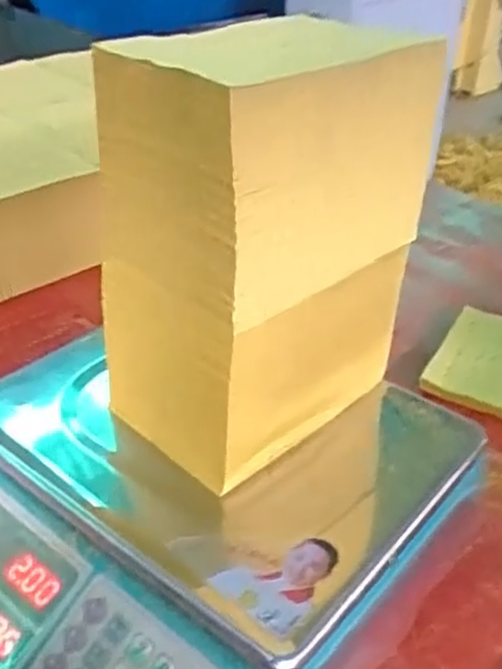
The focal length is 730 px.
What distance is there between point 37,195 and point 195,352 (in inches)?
16.29

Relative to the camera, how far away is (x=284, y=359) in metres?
0.43

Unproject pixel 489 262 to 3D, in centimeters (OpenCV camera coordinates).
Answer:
(30.7, -9.3, 93.3)

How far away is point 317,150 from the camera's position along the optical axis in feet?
1.19

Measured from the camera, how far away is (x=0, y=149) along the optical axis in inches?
34.24

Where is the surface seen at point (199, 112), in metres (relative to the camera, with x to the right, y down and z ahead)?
(-0.024, -0.105, 0.345)

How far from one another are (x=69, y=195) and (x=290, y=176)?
45.2cm

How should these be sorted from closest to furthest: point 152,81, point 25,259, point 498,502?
point 152,81 < point 498,502 < point 25,259

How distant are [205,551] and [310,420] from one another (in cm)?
11.6

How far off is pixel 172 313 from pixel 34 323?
0.38 metres

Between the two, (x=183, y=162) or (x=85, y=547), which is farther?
(x=85, y=547)

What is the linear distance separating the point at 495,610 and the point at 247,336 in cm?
27.0

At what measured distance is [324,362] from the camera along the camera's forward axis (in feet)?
1.50

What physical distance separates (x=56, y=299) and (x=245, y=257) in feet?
1.46

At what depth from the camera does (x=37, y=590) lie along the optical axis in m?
0.42

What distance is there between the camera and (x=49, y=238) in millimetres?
745

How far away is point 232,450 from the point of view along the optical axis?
425 mm

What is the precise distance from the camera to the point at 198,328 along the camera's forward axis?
40.5 centimetres

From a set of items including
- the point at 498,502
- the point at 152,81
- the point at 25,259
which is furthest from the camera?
the point at 25,259

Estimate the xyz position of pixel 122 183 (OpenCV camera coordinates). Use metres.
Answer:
(-0.074, -0.087, 0.422)

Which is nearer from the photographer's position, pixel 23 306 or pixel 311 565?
pixel 311 565

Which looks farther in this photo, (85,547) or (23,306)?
(23,306)

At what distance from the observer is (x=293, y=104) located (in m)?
0.34
